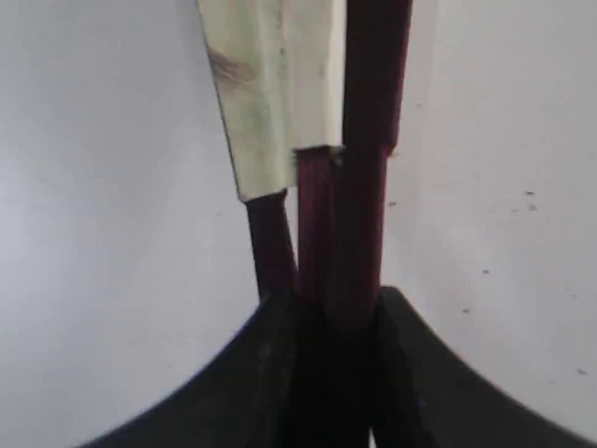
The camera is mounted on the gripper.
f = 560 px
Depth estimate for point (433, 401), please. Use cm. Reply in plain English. Along the camera's viewing axis, point (433, 401) is 7.2 centimetres out.
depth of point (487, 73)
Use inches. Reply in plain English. Point (487, 73) sits 6.9 inches from the camera.
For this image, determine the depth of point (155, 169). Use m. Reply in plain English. From where the picture was taken, point (155, 169) is about 0.194 metres away.
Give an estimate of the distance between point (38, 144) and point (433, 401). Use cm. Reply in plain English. The distance from point (38, 144) to point (433, 401) is 17.6 centimetres.
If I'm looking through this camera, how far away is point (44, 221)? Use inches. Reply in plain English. Point (44, 221) has a depth from the camera of 7.8 inches.
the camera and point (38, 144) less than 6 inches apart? no
